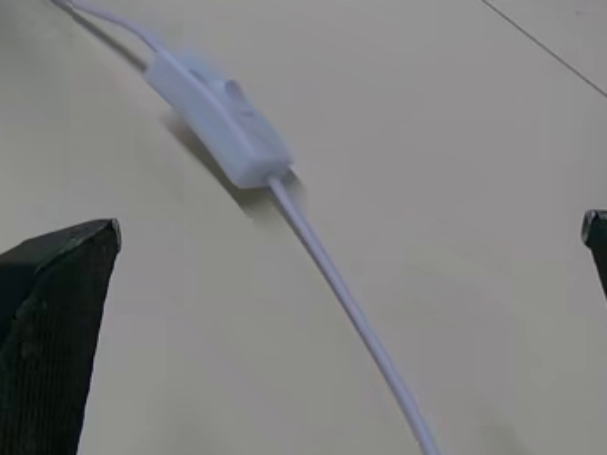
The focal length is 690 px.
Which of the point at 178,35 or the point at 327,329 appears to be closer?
the point at 327,329

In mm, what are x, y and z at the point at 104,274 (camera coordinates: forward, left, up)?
(99, 28, -7)

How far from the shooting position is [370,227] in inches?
9.21

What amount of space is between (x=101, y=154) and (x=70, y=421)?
169 mm

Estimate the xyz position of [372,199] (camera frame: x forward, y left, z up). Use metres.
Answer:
(0.243, -0.024, 0.010)

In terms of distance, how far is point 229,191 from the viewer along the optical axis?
0.776ft

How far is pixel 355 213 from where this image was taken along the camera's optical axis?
9.35 inches

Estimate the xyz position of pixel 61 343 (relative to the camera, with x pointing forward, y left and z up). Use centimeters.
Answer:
(7.9, 2.8, -1.3)

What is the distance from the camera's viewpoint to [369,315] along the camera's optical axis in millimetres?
209

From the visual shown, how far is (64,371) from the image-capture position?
81mm

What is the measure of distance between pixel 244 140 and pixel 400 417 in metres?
0.094

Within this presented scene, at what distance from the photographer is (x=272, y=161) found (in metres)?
0.220

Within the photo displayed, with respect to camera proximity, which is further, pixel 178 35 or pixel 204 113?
pixel 178 35

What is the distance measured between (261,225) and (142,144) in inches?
2.16

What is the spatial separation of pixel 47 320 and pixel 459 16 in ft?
0.999

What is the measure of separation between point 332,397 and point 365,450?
0.65 inches

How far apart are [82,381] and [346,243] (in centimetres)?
14.8

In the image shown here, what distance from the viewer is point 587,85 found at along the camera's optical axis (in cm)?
31.4

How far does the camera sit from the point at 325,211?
0.236 metres

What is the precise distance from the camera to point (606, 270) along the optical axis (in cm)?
10.0
